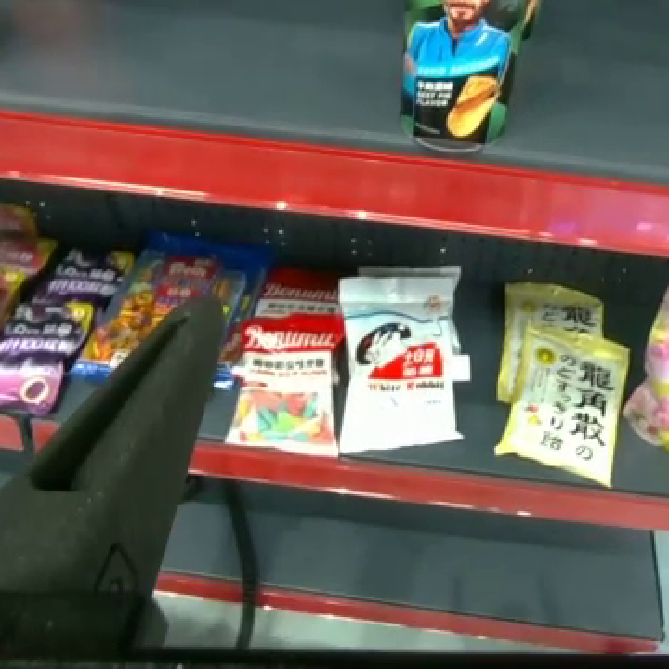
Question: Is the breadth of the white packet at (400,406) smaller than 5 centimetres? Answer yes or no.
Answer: no

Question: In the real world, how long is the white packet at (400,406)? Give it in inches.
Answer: 8.5 inches

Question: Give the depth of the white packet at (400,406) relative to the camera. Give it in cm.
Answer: 71.5 centimetres

